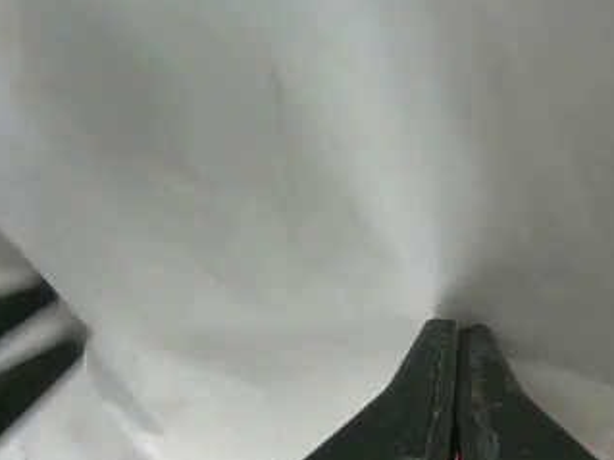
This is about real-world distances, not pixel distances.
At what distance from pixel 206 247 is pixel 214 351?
0.028 m

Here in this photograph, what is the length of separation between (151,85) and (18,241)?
7.7 centimetres

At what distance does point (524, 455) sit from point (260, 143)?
93 millimetres

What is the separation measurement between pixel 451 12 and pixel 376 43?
15mm

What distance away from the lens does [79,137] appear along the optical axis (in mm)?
196

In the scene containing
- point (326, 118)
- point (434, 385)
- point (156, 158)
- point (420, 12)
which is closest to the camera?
point (434, 385)

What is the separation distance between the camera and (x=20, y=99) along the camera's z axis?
8.03 inches

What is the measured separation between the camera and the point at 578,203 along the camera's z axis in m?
0.123

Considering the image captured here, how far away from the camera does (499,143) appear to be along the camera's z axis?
0.419 ft

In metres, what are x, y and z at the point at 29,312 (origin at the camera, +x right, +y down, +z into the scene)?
(-0.063, 0.019, 0.210)

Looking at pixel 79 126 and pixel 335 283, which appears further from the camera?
pixel 79 126

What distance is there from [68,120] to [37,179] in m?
0.024

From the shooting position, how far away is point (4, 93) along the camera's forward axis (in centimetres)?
20.7

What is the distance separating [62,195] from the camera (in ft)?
0.684

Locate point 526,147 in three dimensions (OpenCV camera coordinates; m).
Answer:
(0.034, -0.013, 0.125)

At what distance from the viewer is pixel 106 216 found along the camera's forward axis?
20.1cm

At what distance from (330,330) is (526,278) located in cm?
4.9

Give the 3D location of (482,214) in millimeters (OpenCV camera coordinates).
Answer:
(29, -3, 134)

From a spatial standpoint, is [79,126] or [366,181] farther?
[79,126]

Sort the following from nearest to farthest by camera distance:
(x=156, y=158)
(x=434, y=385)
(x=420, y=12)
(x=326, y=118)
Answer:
(x=434, y=385)
(x=420, y=12)
(x=326, y=118)
(x=156, y=158)

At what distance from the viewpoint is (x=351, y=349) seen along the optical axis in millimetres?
168

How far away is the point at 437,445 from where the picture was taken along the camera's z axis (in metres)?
0.088

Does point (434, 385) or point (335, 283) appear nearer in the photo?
point (434, 385)
